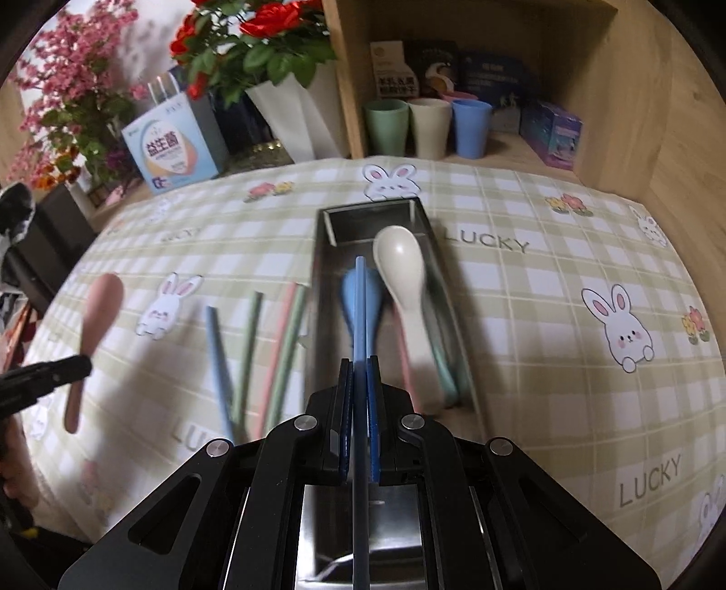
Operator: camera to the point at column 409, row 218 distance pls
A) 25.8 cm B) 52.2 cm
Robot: A) 25.8 cm
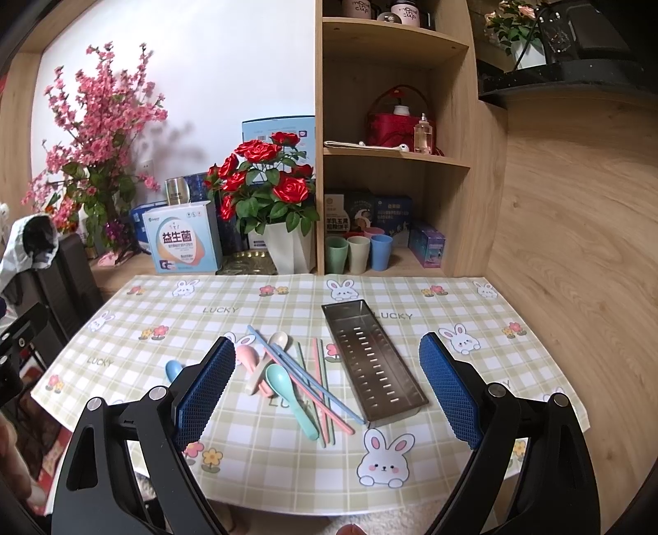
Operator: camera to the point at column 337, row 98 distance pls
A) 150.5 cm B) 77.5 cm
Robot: B) 77.5 cm
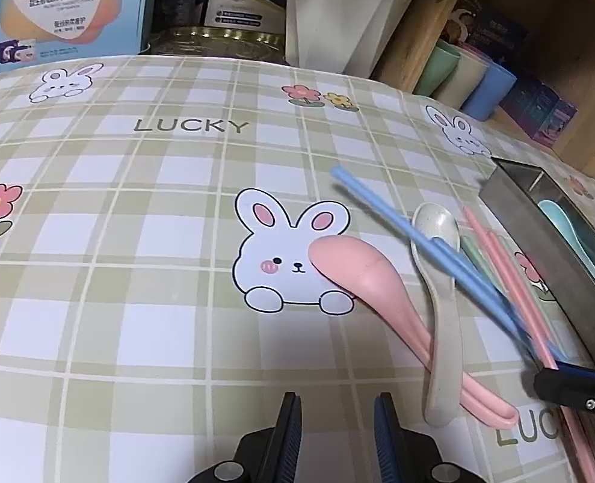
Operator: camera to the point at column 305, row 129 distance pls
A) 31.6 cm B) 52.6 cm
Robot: A) 31.6 cm
